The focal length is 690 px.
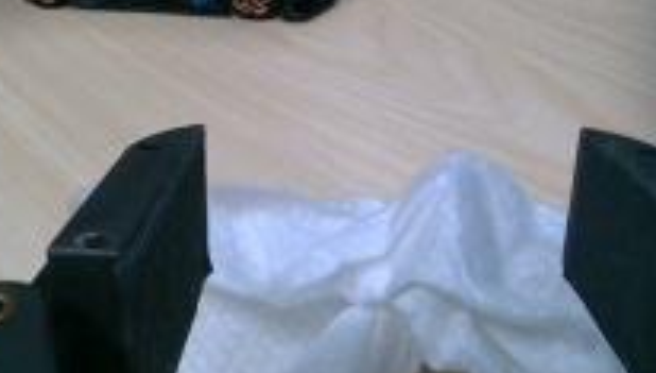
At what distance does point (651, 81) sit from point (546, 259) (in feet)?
0.249

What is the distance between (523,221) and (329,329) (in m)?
0.055

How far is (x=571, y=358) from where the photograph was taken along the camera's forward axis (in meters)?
0.150

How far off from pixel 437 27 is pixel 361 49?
28 millimetres

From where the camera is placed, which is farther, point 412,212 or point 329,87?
point 329,87

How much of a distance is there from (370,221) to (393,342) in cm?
3.4

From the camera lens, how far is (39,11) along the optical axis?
27.2cm

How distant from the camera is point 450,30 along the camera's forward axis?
0.232 meters

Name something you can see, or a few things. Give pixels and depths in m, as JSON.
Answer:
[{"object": "crumpled white wipe", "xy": [364, 301], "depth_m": 0.165}]

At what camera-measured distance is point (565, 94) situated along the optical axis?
0.679ft

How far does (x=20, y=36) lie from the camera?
0.862 ft

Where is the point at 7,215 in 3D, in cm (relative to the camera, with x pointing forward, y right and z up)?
(20.4, -9.4, -0.8)

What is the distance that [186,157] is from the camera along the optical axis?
0.089 m

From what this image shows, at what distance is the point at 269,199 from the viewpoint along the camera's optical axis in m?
0.195

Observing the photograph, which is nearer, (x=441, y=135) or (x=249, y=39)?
(x=441, y=135)

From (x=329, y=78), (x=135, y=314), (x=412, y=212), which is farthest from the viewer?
(x=329, y=78)

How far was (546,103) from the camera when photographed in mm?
205

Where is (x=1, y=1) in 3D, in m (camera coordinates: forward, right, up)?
(0.280, -0.136, 0.077)
